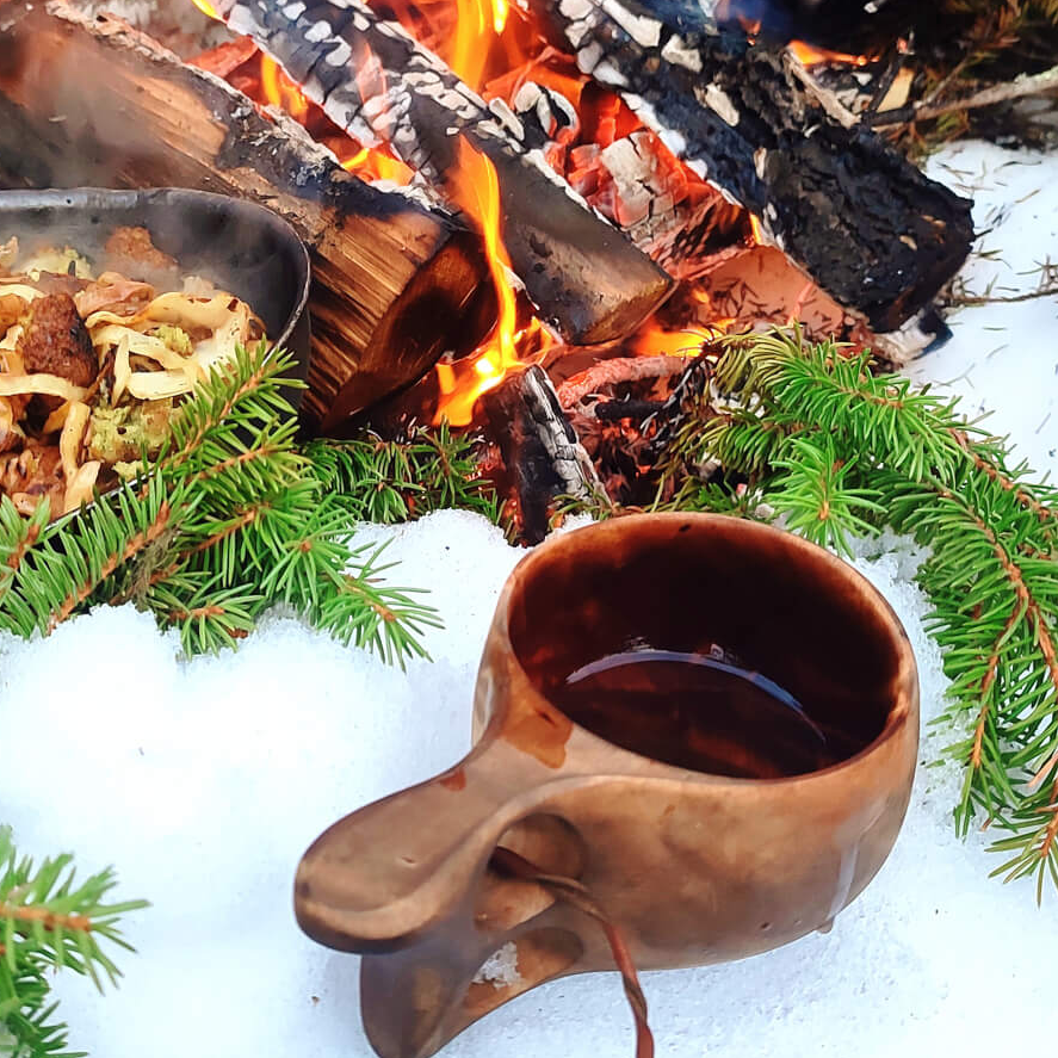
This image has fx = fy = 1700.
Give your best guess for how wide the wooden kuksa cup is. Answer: 9.0 centimeters
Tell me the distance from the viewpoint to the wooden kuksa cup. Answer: 34.1 centimeters
